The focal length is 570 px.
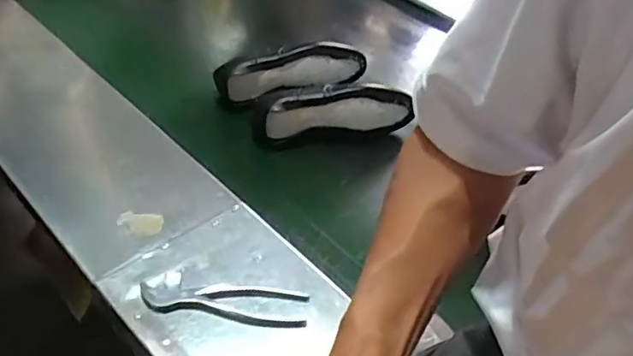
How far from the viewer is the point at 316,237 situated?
0.804 m

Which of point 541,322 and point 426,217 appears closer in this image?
point 541,322

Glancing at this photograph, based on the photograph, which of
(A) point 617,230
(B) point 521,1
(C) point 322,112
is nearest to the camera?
(A) point 617,230

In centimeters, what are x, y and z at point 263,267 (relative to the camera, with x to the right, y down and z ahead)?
(-6.7, 11.4, 72.8)

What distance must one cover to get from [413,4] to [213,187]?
2.695 ft

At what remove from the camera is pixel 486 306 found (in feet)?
1.279

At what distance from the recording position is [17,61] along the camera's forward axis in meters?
1.098

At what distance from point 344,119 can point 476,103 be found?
599 mm

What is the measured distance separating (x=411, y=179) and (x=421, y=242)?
5.2 cm

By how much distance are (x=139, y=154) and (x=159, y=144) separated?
3.9 cm

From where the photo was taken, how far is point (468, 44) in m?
0.374

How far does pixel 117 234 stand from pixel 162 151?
185 mm

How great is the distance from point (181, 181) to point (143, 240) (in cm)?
13.2

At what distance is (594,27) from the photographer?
0.274 meters

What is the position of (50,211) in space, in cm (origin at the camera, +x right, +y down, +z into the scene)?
(-35.0, 4.4, 75.1)

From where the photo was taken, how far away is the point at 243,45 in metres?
1.916

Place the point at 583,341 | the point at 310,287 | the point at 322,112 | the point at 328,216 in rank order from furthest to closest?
the point at 322,112, the point at 328,216, the point at 310,287, the point at 583,341

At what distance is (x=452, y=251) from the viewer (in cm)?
39.5

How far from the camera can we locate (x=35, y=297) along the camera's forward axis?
4.297ft

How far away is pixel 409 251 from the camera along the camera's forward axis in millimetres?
380

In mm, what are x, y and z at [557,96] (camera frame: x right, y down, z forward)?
(139, -47, 329)

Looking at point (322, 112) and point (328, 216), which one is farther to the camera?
point (322, 112)
